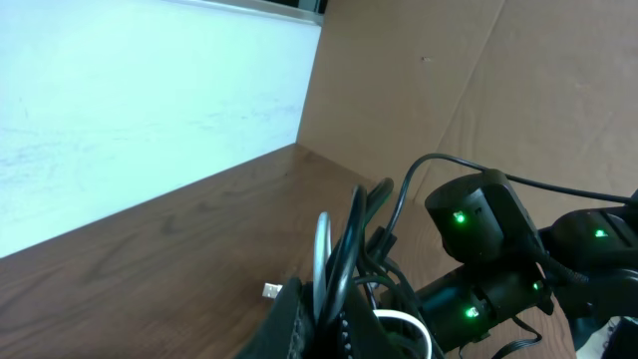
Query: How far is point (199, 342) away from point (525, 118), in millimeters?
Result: 784 mm.
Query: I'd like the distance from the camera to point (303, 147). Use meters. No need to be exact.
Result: 1.05 m.
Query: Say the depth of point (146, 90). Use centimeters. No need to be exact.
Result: 52 cm.
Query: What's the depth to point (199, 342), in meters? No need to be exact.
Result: 0.41 m.
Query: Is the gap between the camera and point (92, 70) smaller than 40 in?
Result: Yes.
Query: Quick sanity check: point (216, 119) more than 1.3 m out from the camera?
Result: No.
